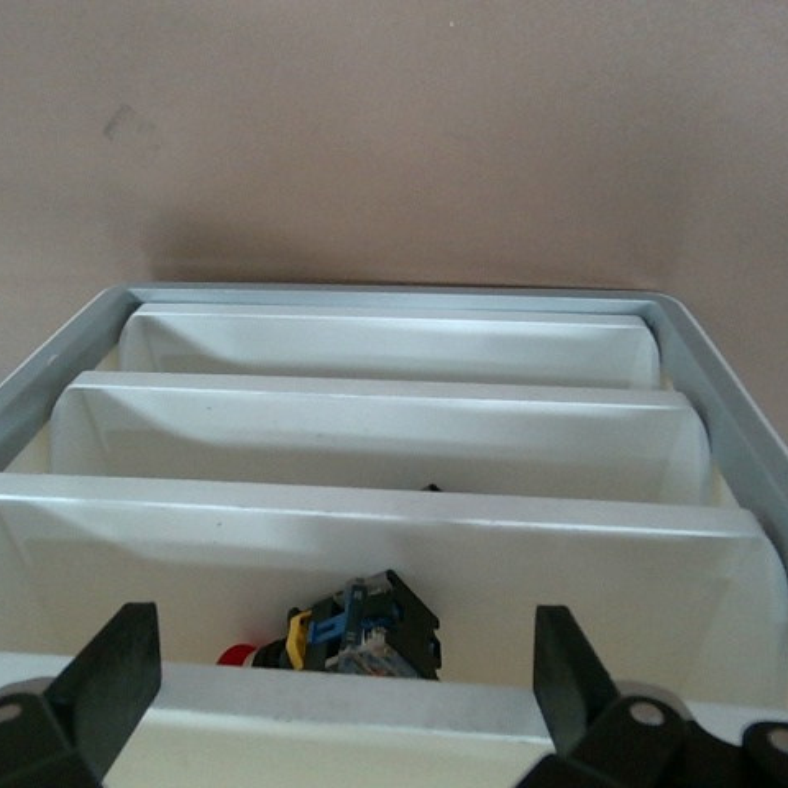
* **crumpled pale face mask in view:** No
